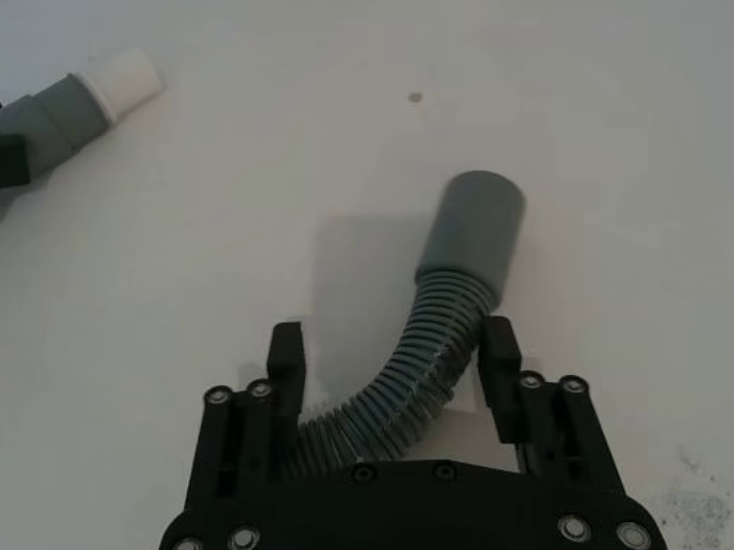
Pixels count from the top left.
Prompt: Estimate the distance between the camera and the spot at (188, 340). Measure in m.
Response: 0.181

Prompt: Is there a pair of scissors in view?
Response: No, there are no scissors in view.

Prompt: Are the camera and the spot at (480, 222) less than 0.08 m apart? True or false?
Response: False

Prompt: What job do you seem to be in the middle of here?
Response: I seem to be gripping or handling a flexible ribbed hose, perhaps to pick it up or move it.

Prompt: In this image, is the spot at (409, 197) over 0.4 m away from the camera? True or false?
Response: False

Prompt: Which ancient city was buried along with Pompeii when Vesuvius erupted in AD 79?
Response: Herculaneum

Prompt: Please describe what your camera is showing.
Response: A grey ribbed hose with a smooth, wider end lies between my black gripper fingers over a pale surface, and a grey tube-like piece with a white end is at the upper left.

